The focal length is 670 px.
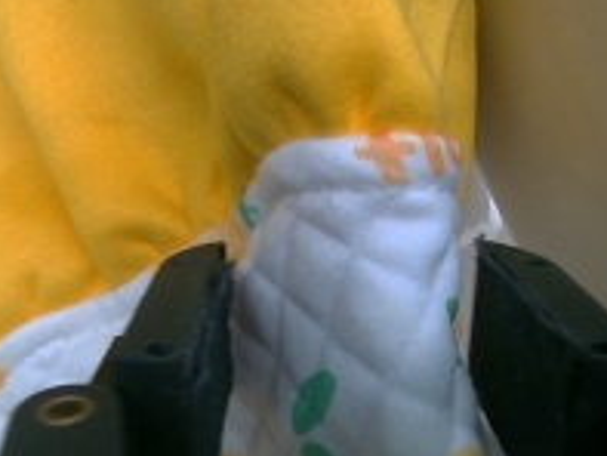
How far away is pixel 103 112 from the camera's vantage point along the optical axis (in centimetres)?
11.8

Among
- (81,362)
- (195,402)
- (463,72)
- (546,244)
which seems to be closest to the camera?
(195,402)

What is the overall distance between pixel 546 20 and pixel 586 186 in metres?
0.033

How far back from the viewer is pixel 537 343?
0.075 m

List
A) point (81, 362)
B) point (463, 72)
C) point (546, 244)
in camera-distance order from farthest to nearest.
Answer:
point (546, 244) → point (463, 72) → point (81, 362)

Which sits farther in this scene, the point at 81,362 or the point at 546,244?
the point at 546,244

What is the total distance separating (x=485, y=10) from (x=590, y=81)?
33mm

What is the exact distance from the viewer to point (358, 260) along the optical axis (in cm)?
7.9

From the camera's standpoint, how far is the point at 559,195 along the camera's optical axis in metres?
0.143

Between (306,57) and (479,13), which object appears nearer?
(306,57)

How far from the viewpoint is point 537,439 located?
2.94 inches

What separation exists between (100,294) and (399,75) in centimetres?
7.2

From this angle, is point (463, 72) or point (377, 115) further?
point (463, 72)

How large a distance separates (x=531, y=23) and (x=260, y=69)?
73 mm

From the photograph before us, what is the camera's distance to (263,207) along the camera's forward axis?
8.1cm

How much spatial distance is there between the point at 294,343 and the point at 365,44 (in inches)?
1.50

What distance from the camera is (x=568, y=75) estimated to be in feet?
0.416

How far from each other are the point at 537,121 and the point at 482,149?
28 mm

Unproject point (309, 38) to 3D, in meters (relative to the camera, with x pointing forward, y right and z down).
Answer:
(0.079, 0.001, -0.022)

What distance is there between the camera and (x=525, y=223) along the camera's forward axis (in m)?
0.162

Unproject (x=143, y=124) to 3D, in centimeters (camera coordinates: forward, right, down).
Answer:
(11.8, -2.8, -1.8)

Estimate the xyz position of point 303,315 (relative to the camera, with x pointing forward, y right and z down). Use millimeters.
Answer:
(85, 0, 11)

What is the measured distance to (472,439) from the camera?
7.7 centimetres
